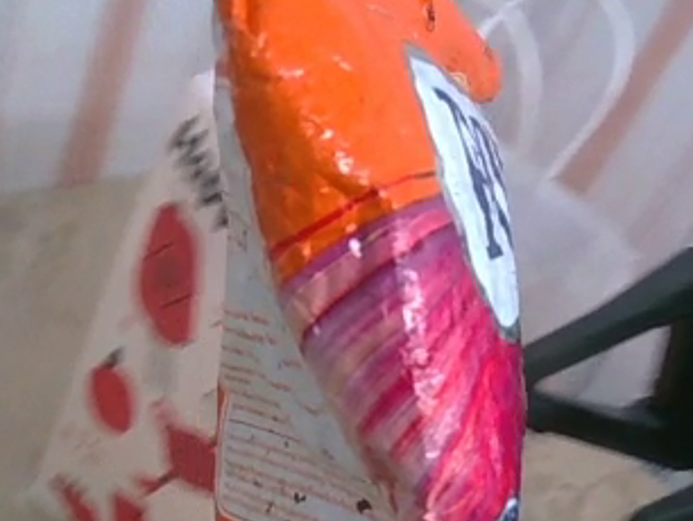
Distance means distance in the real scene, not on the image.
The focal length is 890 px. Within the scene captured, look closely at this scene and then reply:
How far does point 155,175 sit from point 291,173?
0.311 metres

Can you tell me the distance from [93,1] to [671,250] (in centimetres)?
51.6

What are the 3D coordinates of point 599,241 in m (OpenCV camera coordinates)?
(0.131, -0.010, 0.448)

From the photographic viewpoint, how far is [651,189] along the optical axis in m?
0.773

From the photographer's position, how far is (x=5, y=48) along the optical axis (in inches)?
24.77

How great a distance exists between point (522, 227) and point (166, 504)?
0.231 meters

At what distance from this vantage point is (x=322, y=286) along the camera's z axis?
0.082 metres

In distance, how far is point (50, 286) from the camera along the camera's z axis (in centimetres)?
64.4

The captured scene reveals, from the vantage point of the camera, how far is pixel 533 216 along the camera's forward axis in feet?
1.552

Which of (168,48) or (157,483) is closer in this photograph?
(157,483)

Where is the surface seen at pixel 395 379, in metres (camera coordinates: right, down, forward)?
(0.004, 0.011, 0.079)

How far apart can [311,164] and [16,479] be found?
47.6 cm

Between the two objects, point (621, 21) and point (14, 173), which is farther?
point (621, 21)

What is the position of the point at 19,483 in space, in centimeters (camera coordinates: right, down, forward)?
(-17.9, 12.3, 50.1)

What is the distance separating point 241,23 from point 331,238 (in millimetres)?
21

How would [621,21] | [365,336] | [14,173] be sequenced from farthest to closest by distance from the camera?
[621,21] → [14,173] → [365,336]

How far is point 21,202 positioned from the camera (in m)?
0.708

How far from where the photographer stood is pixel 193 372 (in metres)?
0.386

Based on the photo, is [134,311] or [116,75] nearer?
[134,311]

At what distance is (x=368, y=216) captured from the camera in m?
0.081

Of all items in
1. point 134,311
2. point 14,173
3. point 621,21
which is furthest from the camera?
point 621,21

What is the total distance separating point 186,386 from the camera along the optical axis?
0.392 m

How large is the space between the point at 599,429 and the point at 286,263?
0.167 metres
